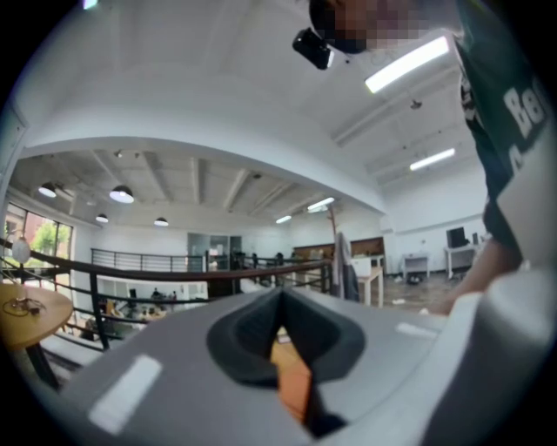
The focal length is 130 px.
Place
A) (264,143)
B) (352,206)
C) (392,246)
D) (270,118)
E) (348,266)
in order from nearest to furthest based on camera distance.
1. (348,266)
2. (264,143)
3. (270,118)
4. (392,246)
5. (352,206)

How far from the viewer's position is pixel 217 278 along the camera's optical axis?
938mm

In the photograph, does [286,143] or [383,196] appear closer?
[286,143]

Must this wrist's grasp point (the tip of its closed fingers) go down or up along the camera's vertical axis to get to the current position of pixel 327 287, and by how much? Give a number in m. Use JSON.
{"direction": "down", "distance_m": 0.939}

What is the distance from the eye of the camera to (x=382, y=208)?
11.057 ft

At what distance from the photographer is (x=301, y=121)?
6.483 ft

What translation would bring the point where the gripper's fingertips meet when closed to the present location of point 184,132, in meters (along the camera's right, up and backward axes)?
(-0.906, 0.911, -0.833)

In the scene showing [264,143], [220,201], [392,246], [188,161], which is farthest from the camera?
[220,201]

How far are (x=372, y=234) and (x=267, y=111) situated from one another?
4.989m

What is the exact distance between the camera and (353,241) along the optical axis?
476.4 centimetres

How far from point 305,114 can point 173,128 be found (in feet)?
7.456

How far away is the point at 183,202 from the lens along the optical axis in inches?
206.77

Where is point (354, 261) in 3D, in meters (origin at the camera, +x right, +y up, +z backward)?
(1.032, -0.536, -1.609)

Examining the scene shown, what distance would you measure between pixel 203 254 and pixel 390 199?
8140mm

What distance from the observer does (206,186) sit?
445.6 centimetres

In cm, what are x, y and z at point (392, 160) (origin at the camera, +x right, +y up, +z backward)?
(312.9, 172.0, -276.4)

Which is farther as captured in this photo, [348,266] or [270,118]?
[270,118]

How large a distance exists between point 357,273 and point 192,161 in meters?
4.413

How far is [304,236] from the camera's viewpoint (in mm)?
6640

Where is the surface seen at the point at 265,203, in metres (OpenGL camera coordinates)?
(-0.569, 0.776, -5.206)

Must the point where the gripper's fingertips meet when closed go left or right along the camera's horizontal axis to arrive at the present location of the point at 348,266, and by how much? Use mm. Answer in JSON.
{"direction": "right", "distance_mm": 731}

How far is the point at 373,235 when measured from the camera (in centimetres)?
423.0

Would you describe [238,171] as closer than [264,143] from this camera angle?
No

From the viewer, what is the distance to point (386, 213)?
3.591 m

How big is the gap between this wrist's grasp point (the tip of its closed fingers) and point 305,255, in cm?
637.1

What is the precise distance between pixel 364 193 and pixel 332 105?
1987 millimetres

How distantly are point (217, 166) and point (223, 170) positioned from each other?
0.760 feet
